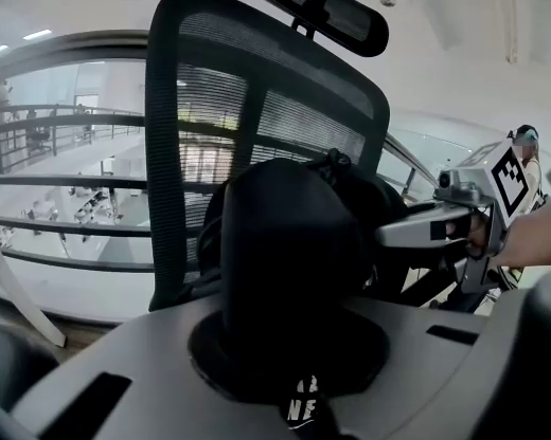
Q: Which object has the greater depth, the spot at x=391, y=239 or the spot at x=379, y=68?
A: the spot at x=379, y=68
Q: Which object has the greater depth, the spot at x=408, y=138 or the spot at x=406, y=87?
A: the spot at x=408, y=138
Q: Which object has the greater depth, the spot at x=146, y=228 or the spot at x=390, y=83?
A: the spot at x=390, y=83
